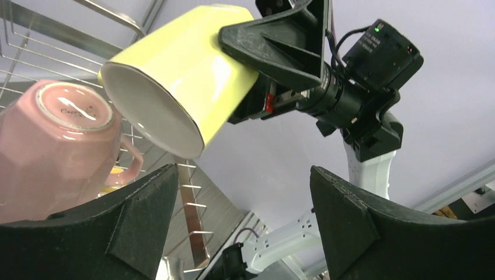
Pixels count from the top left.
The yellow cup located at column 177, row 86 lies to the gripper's left.
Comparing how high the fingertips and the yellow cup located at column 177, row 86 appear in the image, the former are lower.
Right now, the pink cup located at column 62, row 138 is 11 centimetres from the gripper tips.
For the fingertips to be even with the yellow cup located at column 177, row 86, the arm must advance 3 centimetres.
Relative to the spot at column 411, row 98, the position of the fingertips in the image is lower.
